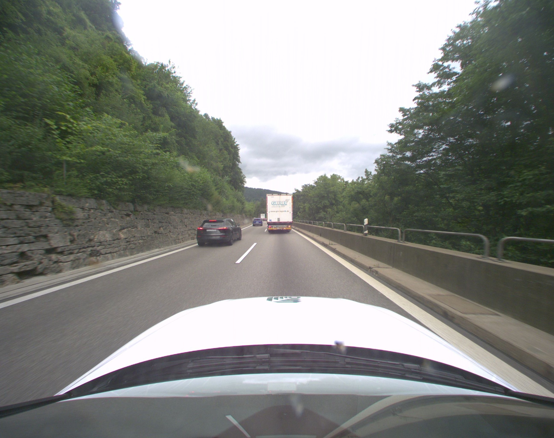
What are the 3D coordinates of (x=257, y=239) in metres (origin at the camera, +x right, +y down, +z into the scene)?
(-1.76, 1.61, 15.59)

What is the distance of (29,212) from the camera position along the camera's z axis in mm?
5429

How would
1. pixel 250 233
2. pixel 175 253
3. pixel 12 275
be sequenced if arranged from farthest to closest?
pixel 250 233 > pixel 175 253 > pixel 12 275

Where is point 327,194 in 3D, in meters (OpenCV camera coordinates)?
(8.84, -4.23, 38.90)

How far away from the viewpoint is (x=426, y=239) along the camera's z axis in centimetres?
1187

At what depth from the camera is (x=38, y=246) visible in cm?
540

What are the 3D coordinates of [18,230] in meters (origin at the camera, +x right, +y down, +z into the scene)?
(-6.48, 0.30, 5.13)

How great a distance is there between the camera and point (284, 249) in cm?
1057

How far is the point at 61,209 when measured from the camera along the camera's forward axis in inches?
246

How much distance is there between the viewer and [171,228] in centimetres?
1218

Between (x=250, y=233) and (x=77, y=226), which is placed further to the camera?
(x=250, y=233)

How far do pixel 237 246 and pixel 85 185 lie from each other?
272 inches

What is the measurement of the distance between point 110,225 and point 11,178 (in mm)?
2875

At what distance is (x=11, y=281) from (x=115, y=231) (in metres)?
3.46

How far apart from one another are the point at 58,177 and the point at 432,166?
57.3 feet

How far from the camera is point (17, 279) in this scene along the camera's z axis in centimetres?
483

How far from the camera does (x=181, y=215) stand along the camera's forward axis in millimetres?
13983

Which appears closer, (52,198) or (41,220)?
(41,220)

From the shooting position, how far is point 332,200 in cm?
3811

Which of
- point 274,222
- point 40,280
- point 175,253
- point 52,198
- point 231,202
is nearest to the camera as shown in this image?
point 40,280

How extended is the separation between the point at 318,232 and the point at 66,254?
14412 millimetres

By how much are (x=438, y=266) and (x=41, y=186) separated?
10650mm

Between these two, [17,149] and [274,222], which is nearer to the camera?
[17,149]
